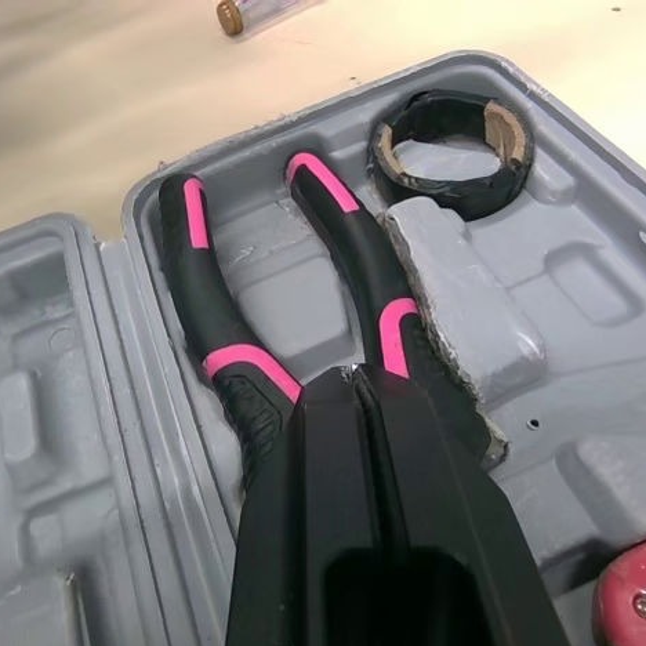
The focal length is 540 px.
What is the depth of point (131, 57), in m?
0.23
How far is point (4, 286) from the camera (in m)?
0.15
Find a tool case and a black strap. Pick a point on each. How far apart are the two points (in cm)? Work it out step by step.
Tool case: at (54, 518), depth: about 11.4 cm
Black strap: at (435, 116), depth: about 15.8 cm
Difference in the image plane: about 13.8 cm
Depth difference = 15.8 - 11.4 = 4.4 cm
Total distance = sqrt(difference in the image plane^2 + depth difference^2) = sqrt(13.8^2 + 4.4^2) = 14.5 cm
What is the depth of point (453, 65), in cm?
15.8
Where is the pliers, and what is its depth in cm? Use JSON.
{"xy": [257, 389], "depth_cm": 11.1}
